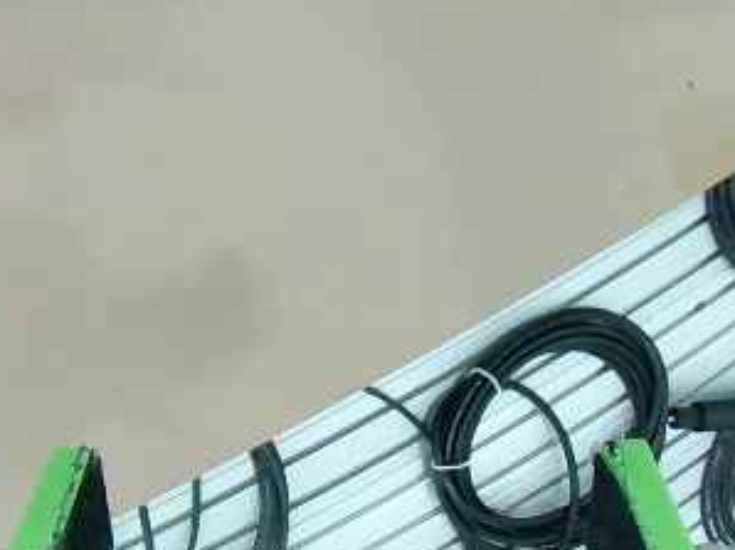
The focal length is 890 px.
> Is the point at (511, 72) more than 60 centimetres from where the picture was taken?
no
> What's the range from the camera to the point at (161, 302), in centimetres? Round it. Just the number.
36
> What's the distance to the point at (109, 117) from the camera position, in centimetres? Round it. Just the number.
33
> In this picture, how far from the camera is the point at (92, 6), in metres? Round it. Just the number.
0.32
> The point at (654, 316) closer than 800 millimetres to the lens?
yes
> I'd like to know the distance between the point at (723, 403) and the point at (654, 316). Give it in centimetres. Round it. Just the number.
9
